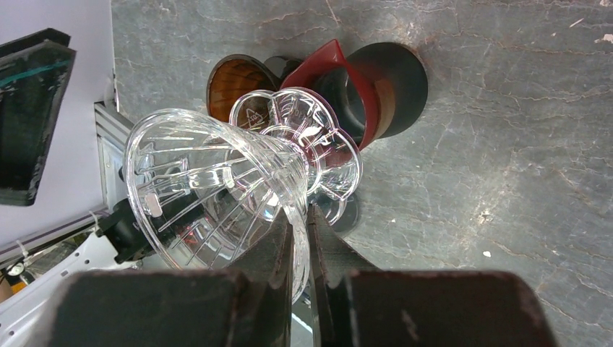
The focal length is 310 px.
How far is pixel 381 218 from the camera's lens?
36.7 centimetres

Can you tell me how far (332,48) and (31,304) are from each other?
1.592 ft

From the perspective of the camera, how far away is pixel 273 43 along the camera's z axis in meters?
0.361

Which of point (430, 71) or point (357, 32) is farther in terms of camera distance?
point (357, 32)

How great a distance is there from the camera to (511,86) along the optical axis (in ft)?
0.838

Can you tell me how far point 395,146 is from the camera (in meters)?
0.326

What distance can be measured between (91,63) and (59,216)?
1.171ft

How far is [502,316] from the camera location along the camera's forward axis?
31 mm

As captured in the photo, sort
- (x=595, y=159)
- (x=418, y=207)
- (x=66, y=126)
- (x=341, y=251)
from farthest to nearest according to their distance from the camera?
(x=66, y=126), (x=418, y=207), (x=595, y=159), (x=341, y=251)

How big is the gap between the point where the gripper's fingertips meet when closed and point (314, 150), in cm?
4.0

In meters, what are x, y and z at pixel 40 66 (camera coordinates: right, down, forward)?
(-0.138, -0.056, 0.161)

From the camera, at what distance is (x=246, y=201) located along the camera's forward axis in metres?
0.177

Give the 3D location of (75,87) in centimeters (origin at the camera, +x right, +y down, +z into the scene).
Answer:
(-43.9, -16.6, 58.9)

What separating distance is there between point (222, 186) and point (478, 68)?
23.4 cm

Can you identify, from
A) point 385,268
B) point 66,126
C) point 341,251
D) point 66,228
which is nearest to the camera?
point 341,251

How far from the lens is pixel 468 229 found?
1.038 ft

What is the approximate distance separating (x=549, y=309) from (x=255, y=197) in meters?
0.317

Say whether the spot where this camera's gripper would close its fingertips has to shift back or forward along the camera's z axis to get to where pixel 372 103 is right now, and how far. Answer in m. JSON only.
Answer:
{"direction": "forward", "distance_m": 0.053}

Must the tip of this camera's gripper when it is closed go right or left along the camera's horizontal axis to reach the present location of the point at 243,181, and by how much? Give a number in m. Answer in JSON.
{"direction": "left", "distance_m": 0.033}

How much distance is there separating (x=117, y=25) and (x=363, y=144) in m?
0.508

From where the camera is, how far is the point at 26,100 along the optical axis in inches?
6.40

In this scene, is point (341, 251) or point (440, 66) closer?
point (341, 251)

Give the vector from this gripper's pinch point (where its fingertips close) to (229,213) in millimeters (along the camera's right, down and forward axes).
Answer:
(-42, 5, 30)

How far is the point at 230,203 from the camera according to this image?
0.179 m

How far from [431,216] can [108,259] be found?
42.2 cm

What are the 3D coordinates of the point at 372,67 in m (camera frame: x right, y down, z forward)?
(0.052, -0.082, 0.239)

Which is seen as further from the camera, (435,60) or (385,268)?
(385,268)
